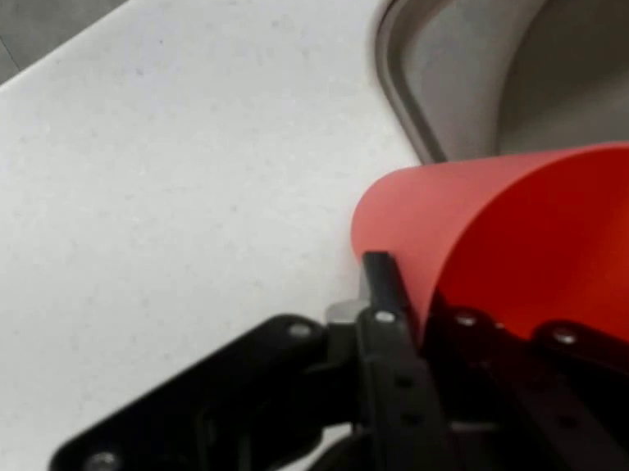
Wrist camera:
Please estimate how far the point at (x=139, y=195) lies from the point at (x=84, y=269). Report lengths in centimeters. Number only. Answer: 5.2
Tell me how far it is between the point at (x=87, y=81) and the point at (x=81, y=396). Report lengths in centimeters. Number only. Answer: 17.2
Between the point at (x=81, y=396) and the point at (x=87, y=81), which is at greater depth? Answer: point at (x=81, y=396)
